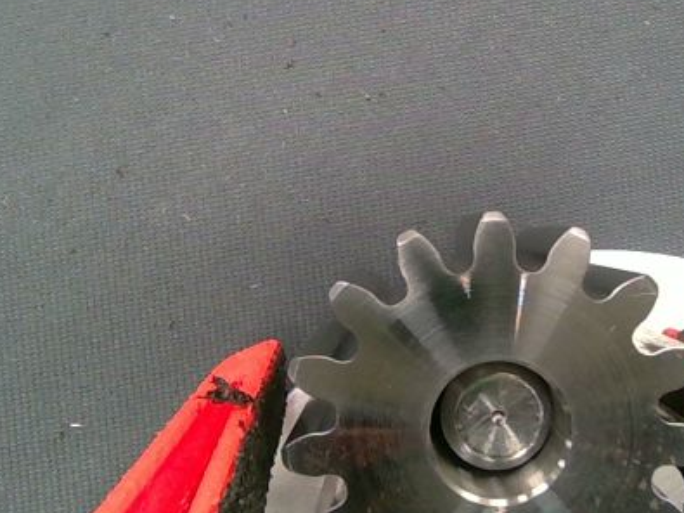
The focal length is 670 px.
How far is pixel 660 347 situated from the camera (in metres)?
0.076

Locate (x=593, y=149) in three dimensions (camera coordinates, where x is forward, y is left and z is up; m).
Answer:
(0.117, -0.046, 0.019)

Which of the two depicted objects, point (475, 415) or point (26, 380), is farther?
point (26, 380)

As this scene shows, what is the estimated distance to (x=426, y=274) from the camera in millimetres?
77

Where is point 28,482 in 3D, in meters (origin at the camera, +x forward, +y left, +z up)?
(0.126, 0.054, -0.039)

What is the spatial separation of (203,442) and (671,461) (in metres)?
0.053

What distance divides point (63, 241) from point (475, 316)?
7.9cm

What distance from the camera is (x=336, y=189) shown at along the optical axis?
0.119m

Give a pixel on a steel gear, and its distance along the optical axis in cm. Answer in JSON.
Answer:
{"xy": [496, 411], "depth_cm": 7.8}

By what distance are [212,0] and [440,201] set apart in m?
0.055

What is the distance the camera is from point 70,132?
0.121 m

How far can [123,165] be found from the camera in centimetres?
12.0

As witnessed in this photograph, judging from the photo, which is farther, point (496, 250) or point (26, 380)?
point (26, 380)

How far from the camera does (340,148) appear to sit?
4.66 inches

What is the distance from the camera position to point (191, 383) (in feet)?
0.403

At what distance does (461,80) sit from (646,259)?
0.046m

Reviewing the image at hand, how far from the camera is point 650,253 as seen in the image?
0.365 ft
